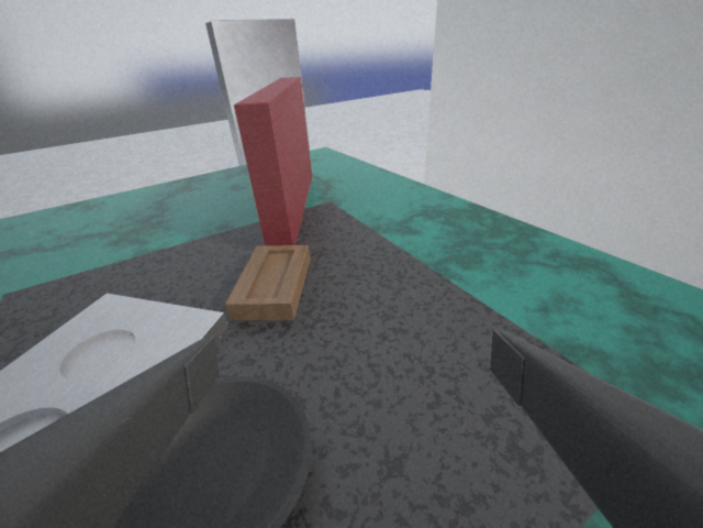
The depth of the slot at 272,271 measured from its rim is 4 mm.
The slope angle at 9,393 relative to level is 0 degrees.
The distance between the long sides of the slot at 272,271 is 22 mm.
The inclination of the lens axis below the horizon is 34 degrees.
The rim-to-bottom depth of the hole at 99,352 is 3 mm.
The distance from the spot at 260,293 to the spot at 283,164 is 112 mm.
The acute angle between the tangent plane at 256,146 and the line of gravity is 0 degrees.
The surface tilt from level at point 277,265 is 0 degrees.
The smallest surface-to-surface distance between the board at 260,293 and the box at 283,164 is 12 mm.
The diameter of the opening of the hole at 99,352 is 38 mm.
